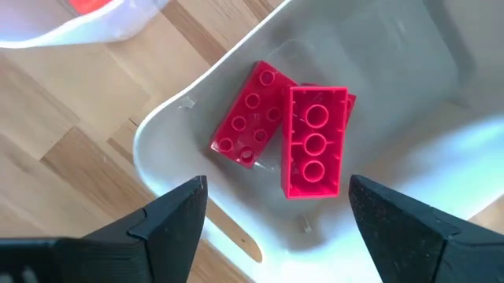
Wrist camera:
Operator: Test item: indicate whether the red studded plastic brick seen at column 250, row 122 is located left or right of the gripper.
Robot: Left
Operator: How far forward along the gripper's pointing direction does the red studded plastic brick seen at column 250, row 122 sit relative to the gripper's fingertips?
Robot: 2.3 in
